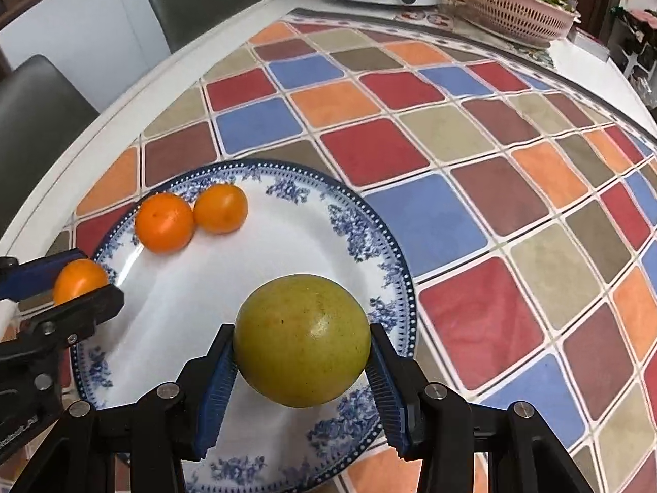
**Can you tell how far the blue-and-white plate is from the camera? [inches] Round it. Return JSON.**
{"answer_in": 8}

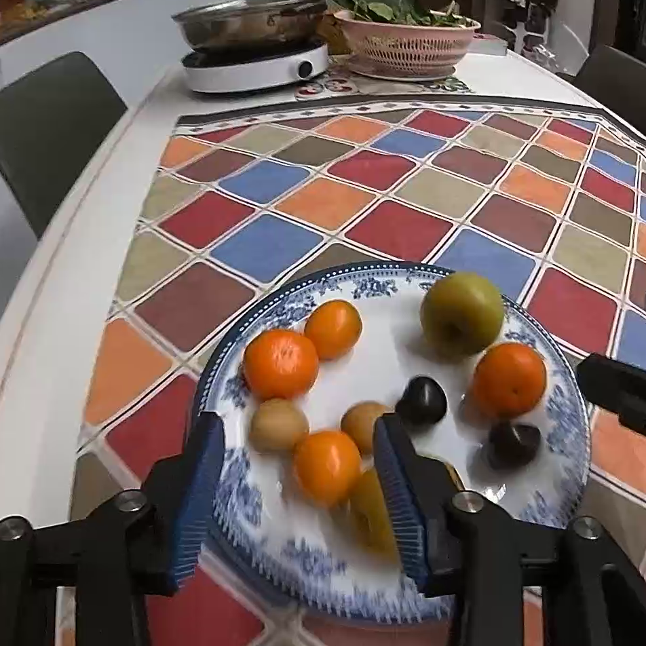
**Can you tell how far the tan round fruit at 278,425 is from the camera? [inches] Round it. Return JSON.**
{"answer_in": 8}

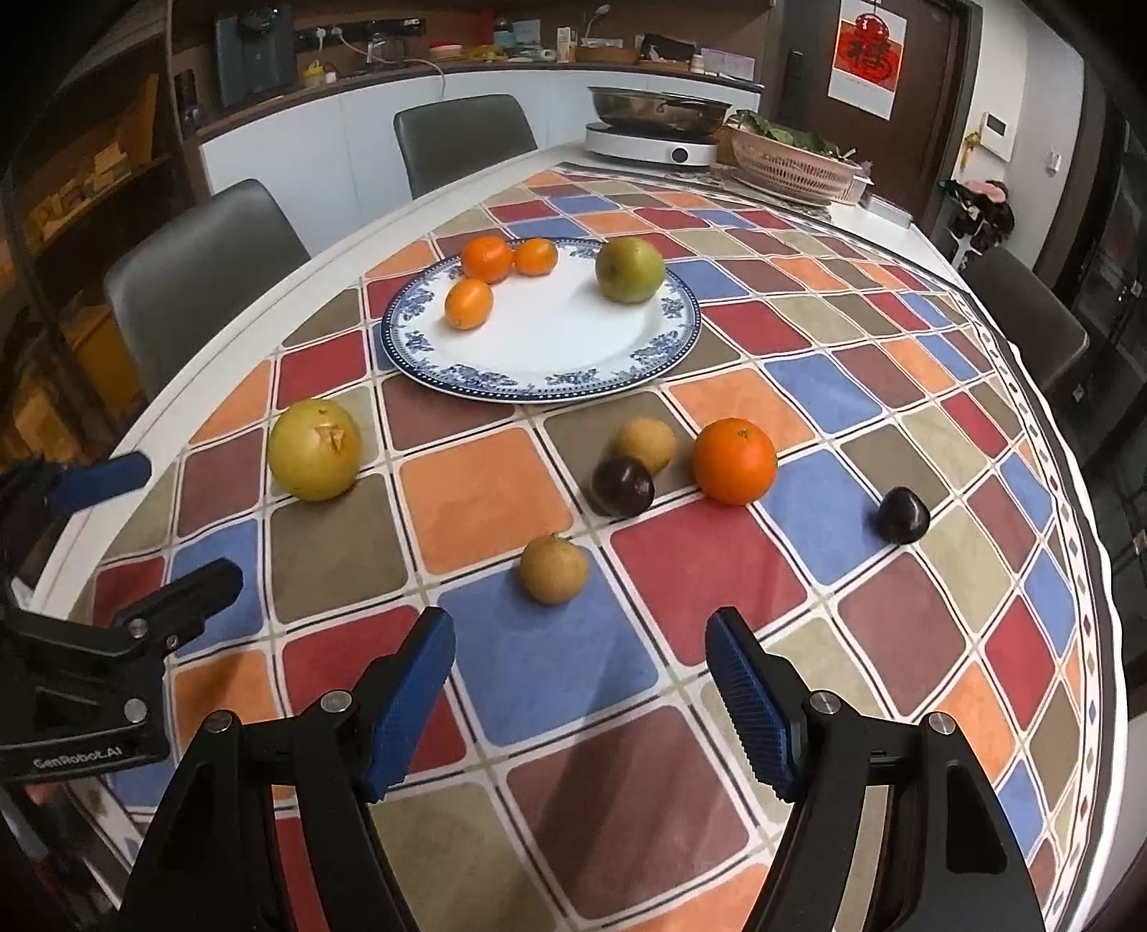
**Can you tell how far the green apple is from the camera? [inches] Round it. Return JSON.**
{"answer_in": 10}

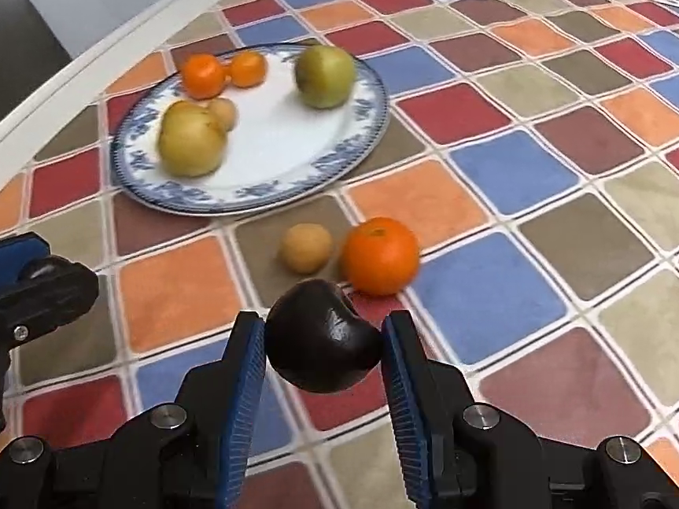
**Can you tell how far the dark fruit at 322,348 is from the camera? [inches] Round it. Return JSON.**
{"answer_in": 4}

